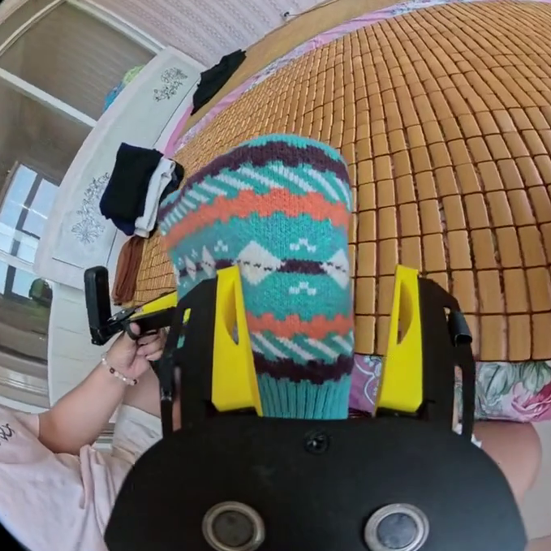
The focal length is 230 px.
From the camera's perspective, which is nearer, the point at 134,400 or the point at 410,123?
the point at 410,123

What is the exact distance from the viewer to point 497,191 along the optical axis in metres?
0.147

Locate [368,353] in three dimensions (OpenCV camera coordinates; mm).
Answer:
(94, 83, 216)

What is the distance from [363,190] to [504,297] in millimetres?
208

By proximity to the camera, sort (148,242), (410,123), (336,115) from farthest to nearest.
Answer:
(148,242)
(336,115)
(410,123)

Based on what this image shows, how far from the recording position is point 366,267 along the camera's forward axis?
24.0 cm

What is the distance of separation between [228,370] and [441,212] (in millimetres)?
247

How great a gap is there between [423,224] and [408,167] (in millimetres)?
85

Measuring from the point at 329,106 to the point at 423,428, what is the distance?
0.510 metres

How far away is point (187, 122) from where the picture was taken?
1345 millimetres

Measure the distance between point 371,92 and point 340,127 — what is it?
100 millimetres

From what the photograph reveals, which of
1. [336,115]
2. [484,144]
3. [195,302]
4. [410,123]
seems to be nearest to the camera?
[195,302]

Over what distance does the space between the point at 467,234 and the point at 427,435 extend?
21.4cm

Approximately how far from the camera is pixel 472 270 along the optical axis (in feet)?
0.521

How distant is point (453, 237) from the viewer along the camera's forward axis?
0.177m

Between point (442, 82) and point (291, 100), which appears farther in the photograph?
point (291, 100)

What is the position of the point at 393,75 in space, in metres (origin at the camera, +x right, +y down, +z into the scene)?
(0.202, -0.377, 0.281)

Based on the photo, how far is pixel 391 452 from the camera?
39 millimetres

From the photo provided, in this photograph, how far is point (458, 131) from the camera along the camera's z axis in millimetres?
184

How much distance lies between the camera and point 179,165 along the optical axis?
2.922 ft

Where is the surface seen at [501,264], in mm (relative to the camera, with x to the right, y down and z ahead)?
(204, -7, 139)

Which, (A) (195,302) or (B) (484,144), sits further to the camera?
(B) (484,144)

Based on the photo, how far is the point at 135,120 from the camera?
3.979 ft
